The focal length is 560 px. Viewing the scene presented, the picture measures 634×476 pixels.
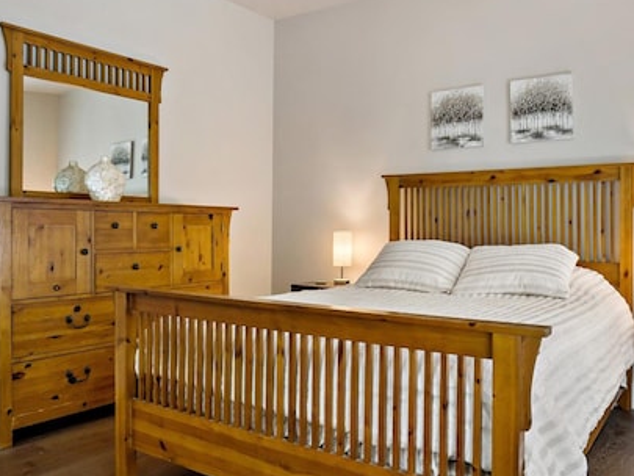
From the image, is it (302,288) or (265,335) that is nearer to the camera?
(265,335)

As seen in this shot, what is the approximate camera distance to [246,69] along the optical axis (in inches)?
187

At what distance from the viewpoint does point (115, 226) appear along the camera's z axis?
3330 mm

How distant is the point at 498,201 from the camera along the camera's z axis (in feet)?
12.0

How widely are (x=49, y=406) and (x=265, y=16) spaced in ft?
11.2

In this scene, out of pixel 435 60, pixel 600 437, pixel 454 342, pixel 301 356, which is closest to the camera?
pixel 454 342

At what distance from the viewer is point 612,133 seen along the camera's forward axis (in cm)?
323

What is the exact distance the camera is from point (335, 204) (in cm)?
459

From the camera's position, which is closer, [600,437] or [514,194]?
[600,437]

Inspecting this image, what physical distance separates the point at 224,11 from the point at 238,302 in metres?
3.30

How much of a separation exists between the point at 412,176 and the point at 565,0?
59.6 inches

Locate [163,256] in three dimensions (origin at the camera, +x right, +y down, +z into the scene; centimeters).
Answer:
(-93, 11, 359)

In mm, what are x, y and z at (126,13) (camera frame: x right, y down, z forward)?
(-1250, -1491, 3914)

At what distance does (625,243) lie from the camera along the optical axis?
3125mm

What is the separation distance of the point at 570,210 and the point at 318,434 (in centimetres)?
236

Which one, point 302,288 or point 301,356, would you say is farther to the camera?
point 302,288

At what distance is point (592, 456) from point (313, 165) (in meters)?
3.06

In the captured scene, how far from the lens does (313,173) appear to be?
15.5ft

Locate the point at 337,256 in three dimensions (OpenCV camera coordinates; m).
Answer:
(0.16, 0.14, 4.28)

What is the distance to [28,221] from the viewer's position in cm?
297

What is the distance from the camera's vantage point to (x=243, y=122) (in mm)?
4732

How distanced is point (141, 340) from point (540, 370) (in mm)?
1566

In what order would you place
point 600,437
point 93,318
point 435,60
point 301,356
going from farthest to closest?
1. point 435,60
2. point 93,318
3. point 600,437
4. point 301,356
